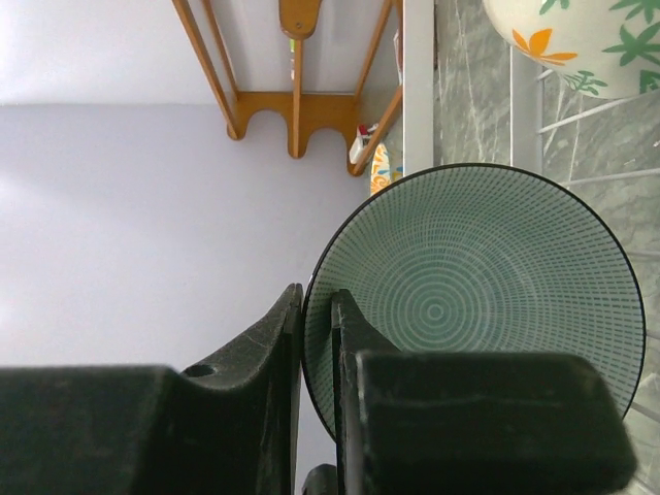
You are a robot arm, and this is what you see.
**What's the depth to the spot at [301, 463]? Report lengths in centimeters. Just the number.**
93.1

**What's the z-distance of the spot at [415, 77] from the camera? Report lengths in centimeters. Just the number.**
18.7

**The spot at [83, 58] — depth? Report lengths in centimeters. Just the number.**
72.6

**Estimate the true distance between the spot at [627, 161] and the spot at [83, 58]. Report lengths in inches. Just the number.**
33.7

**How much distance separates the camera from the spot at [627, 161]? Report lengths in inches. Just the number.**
7.7

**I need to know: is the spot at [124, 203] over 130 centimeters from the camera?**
nope

